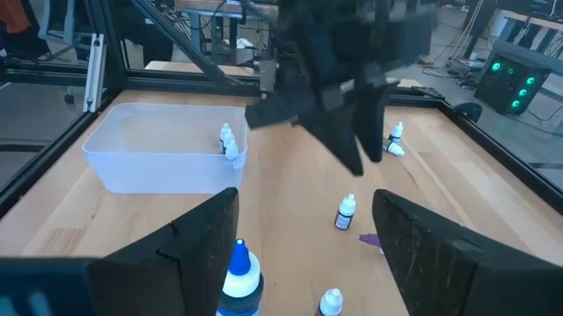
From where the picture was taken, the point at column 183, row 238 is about 2.7 inches away.
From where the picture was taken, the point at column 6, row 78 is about 22.3 inches away.
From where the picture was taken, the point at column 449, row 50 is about 152.0 inches away.
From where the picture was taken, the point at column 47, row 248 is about 11.2 inches away.
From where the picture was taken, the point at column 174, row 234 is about 2.7 inches away.
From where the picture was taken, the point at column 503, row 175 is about 18.4 inches away.
